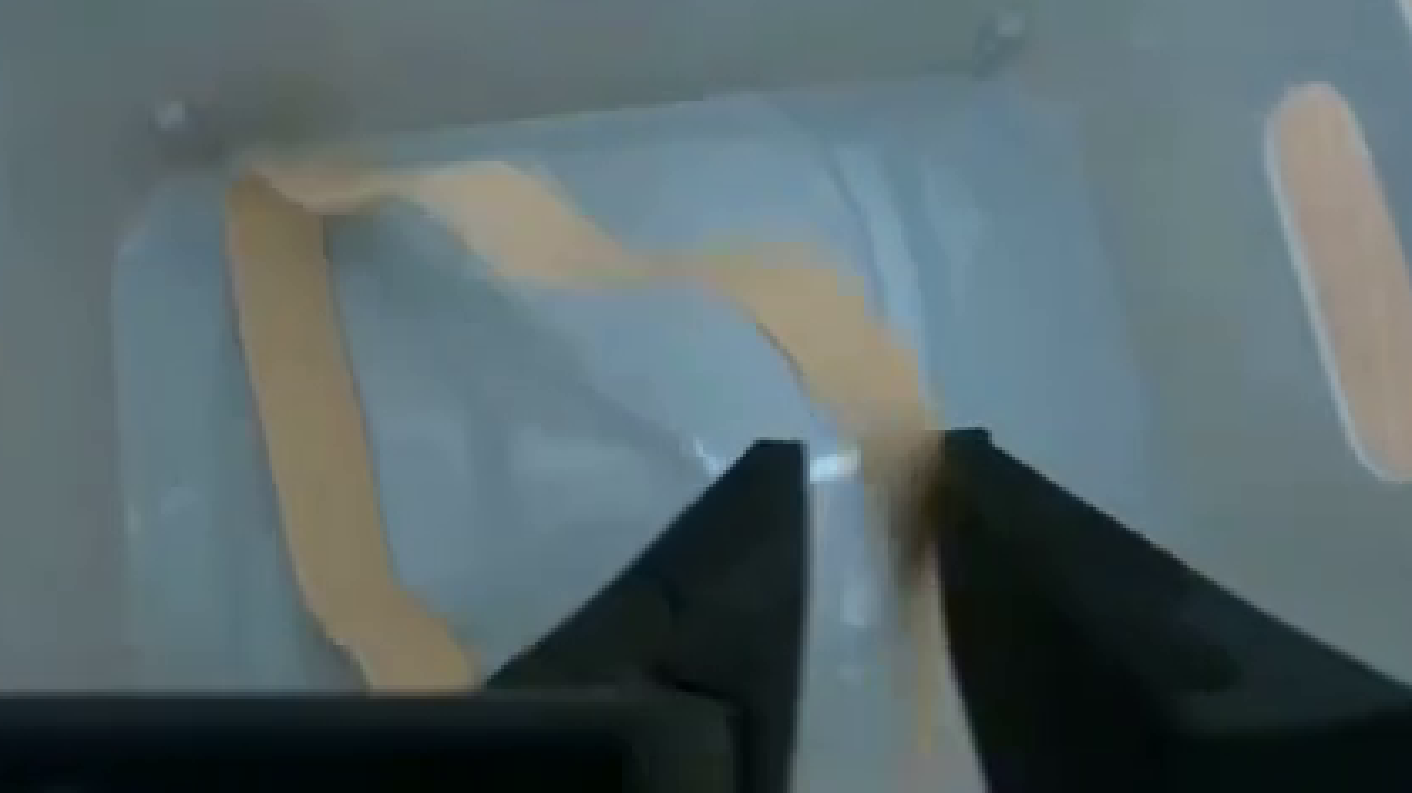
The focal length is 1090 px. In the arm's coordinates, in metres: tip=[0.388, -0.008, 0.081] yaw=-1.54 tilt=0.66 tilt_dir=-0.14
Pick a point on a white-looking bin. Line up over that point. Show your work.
White-looking bin: at (976, 75)
Going straight down, the gripper lands at: (755, 532)
Error right in the image ~ 0.042 m
Error up in the image ~ 0.088 m
Image right, in the arm's axes = (cos(yaw), sin(yaw)) = (cos(-1.54), sin(-1.54)) = (0.031, -1.000)
Image up, in the arm's axes = (-sin(yaw), cos(yaw)) = (1.000, 0.031)
Move = error right * image right + error up * image up = 0.042 * (0.031, -1.000) + 0.088 * (1.000, 0.031) = (0.089, -0.039) m
Goal = tip + move = (0.388, -0.008) + (0.089, -0.039) = (0.477, -0.047) m
Length of the move = sqrt(0.089**2 + (-0.039)**2) = 0.097 m
Lined up before moving (within 0.02 m)? 0.097 >= 0.02, so no
